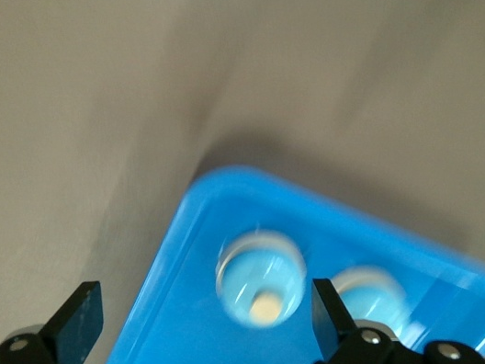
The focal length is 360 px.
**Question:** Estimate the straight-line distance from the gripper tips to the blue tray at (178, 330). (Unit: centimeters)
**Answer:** About 14.9 cm

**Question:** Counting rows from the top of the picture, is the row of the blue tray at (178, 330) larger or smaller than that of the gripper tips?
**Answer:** Larger

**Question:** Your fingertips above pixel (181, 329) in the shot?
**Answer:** Yes

